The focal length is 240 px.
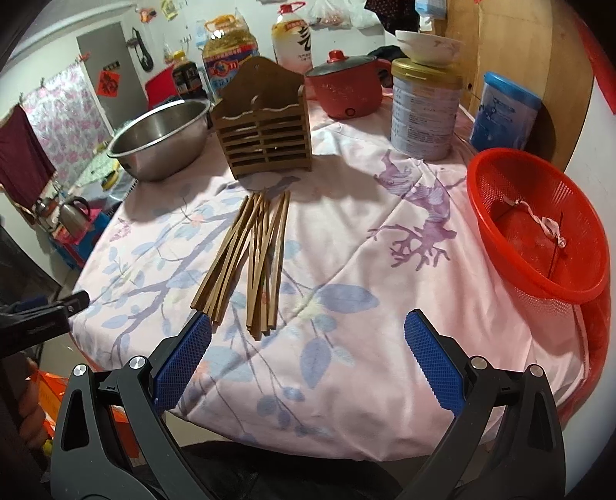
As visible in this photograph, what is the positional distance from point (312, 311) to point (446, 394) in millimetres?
180

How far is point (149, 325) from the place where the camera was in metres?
0.23

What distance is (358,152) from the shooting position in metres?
0.42

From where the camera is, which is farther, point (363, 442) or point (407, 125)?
point (407, 125)

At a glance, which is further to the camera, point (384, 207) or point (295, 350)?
point (384, 207)

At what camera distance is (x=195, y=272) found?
0.918 feet

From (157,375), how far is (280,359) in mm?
158

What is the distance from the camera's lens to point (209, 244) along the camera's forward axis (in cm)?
30.7

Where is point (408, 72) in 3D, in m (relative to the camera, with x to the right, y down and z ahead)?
(0.159, -0.276, 0.278)

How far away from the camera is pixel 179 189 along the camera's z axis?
399 mm

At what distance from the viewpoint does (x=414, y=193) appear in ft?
1.11

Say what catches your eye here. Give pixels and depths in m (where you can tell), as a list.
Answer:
- red mesh basket (539, 285)
- slatted wooden holder (266, 127): 0.325 m
- floral tablecloth (385, 292): 0.243 m

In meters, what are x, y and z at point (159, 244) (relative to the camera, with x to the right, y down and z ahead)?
(-0.230, -0.002, 0.315)

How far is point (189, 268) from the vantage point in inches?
11.18

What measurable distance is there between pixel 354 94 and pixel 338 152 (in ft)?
0.52

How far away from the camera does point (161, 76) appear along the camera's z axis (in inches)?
73.58

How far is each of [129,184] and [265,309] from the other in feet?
1.57

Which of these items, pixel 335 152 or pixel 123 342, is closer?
pixel 123 342
